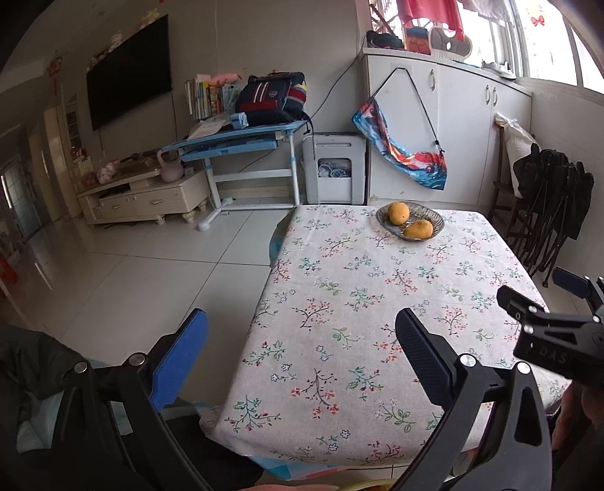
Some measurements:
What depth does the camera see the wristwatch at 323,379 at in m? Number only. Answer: Wristwatch not found
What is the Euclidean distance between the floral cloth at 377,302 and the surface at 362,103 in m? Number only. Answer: 1.37
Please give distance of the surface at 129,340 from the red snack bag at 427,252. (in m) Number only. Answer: No red snack bag in this image
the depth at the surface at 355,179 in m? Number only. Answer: 1.32
